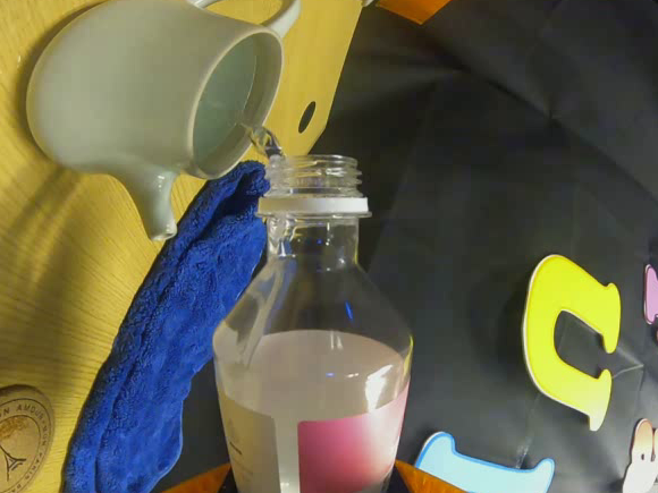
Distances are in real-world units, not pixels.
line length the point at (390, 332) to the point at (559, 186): 76 centimetres
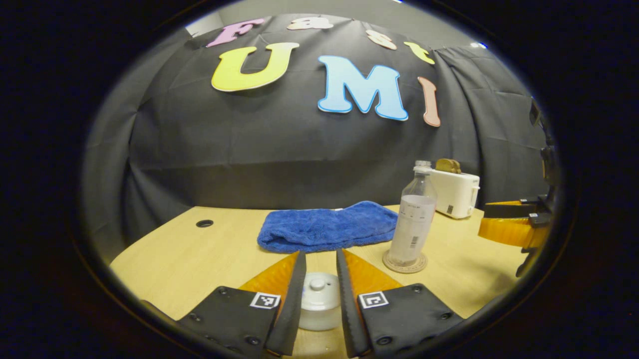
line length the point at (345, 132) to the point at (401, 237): 44 centimetres
